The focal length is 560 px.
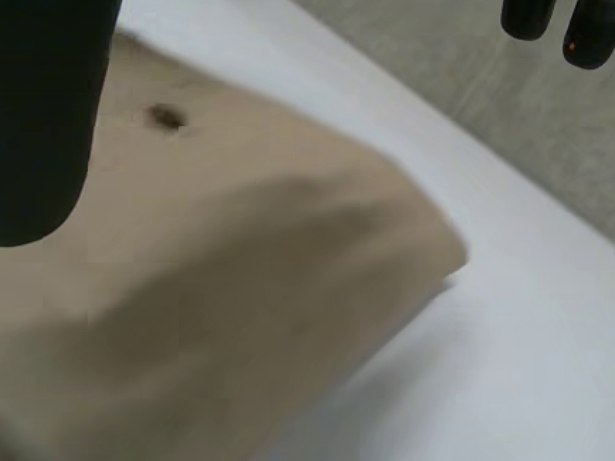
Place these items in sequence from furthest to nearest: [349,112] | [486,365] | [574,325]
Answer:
[349,112], [574,325], [486,365]

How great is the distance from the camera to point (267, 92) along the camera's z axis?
45.5 cm

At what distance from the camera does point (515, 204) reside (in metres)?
0.522

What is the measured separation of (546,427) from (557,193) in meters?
0.386

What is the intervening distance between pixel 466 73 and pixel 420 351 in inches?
17.80

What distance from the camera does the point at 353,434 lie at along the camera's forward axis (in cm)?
22.8

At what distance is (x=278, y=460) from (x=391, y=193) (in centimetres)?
13.2

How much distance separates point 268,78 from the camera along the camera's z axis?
1.588 feet

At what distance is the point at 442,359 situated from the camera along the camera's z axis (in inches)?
11.35

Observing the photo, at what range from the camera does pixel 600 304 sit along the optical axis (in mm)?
429

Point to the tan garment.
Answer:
[192, 324]

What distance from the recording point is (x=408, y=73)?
0.686 metres

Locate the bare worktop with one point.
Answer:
[544,423]

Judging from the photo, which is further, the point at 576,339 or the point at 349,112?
the point at 349,112

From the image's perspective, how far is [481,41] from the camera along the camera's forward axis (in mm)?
621

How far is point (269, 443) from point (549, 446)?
14.8 centimetres

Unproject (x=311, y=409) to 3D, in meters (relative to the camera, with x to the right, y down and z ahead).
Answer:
(0.002, 0.071, 0.229)

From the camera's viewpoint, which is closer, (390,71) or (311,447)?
(311,447)

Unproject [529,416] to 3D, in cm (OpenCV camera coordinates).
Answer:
(11.3, 9.5, 28.2)
